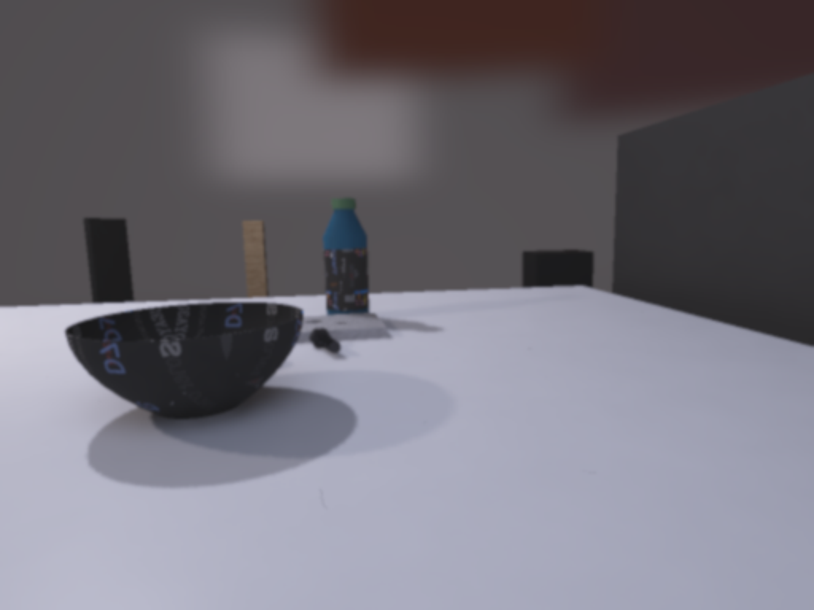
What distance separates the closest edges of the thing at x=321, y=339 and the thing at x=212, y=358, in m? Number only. 0.081
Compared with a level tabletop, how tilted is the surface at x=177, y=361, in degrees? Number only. 71
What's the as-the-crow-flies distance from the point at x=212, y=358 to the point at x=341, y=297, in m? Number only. 0.367
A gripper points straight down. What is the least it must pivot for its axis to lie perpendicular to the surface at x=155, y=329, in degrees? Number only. 66
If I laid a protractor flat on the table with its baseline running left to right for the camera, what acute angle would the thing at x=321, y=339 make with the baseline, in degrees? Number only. 64
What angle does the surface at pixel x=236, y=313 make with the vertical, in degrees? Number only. 14
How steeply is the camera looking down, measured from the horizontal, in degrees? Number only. 9
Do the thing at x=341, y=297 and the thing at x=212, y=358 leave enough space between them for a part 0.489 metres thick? No
